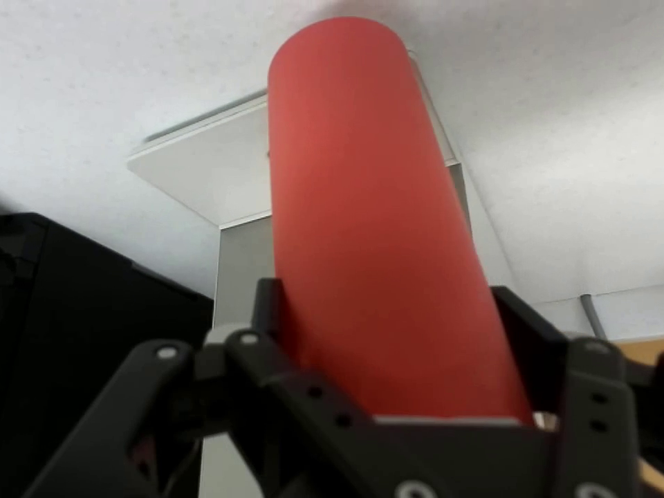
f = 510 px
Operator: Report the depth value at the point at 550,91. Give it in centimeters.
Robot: 28.9 centimeters.
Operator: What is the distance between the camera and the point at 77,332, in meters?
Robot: 0.399 meters.
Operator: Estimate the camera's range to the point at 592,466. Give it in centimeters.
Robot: 7.8 centimeters.
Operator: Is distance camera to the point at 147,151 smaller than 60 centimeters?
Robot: Yes.
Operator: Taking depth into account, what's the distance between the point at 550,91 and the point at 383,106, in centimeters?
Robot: 14.7 centimeters.
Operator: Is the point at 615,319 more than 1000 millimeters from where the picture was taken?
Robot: No.
